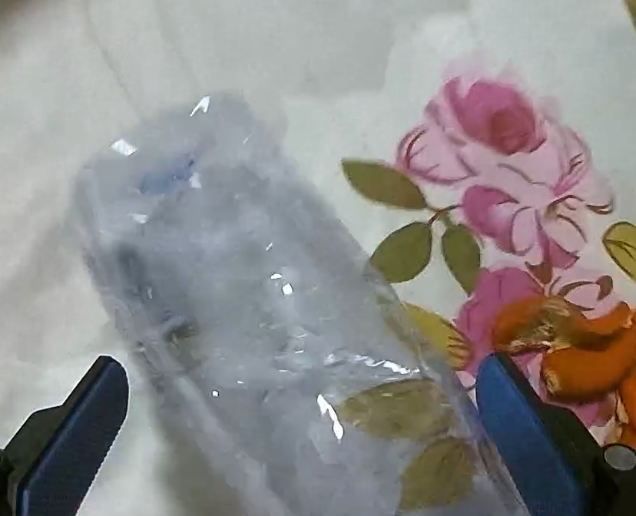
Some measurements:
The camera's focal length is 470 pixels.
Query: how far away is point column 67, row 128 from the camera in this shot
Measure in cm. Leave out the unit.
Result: 13.0
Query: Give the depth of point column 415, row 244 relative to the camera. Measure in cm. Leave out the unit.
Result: 15.0
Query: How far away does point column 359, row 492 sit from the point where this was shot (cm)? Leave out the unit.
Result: 13.4
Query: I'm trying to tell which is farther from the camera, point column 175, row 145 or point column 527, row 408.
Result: point column 175, row 145
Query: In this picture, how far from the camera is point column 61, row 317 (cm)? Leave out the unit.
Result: 12.2
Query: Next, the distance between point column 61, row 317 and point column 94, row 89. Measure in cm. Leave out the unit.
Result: 7.3
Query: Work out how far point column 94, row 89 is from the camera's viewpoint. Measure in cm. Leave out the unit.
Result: 13.4
